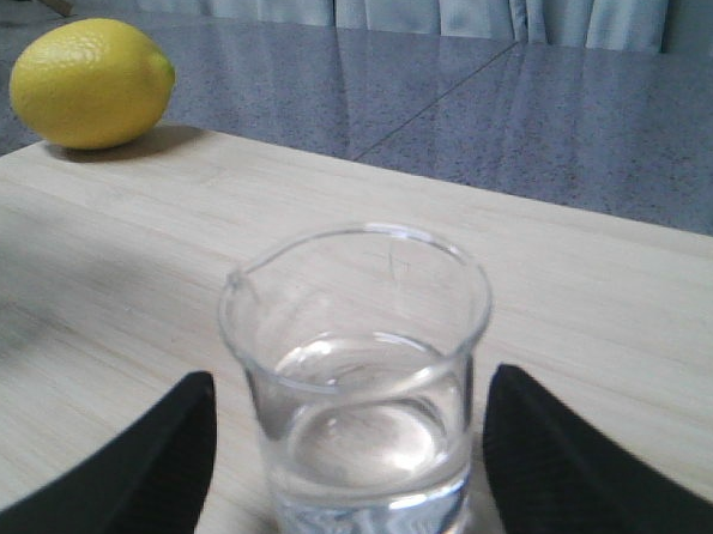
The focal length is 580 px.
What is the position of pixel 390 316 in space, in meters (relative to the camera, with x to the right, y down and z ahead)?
(0.011, 0.016, 0.193)

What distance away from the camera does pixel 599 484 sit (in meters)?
0.074

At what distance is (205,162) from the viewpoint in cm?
30.4

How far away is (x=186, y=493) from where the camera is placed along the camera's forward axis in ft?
0.306

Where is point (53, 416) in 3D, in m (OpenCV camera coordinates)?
(-0.083, 0.041, 0.163)

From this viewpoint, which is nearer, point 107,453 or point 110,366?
point 107,453

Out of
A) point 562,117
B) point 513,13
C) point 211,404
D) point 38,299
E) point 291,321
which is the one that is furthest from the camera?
point 513,13

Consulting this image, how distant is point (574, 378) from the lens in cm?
16.5

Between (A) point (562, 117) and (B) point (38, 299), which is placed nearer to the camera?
(B) point (38, 299)

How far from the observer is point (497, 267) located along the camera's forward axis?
0.695 ft

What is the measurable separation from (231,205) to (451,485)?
0.174 m

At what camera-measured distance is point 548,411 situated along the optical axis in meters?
0.094

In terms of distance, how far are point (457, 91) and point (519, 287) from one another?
27.5 centimetres

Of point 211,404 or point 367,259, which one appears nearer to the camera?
point 211,404

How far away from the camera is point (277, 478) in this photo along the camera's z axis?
13.1 cm

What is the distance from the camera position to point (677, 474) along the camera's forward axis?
0.138 m

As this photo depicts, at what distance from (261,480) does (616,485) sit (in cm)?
9.0

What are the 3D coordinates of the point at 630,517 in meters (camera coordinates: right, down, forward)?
(0.031, 0.028, 0.067)

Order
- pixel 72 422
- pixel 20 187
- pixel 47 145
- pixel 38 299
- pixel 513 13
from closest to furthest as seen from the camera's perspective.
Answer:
pixel 72 422, pixel 38 299, pixel 20 187, pixel 47 145, pixel 513 13

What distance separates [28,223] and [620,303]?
0.239 m

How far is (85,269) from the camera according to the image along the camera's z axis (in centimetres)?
22.4

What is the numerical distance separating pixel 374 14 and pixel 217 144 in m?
0.358

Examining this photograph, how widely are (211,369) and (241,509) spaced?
49 millimetres
